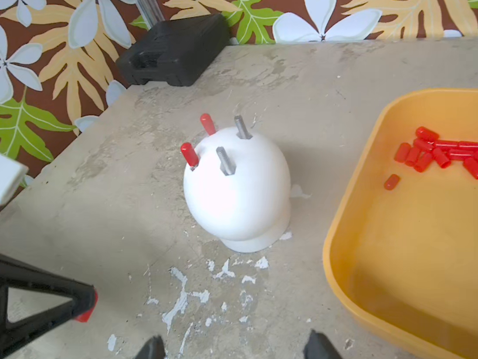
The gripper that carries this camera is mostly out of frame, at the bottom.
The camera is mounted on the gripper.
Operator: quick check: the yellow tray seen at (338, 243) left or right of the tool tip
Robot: Right.
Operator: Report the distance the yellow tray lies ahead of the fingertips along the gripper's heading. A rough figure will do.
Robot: 15 cm.
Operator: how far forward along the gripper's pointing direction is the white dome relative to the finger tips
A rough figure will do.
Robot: 18 cm.
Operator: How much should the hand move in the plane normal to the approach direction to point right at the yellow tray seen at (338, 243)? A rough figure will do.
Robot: Right by 9 cm; down by 7 cm.
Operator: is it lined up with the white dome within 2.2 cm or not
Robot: Nope.
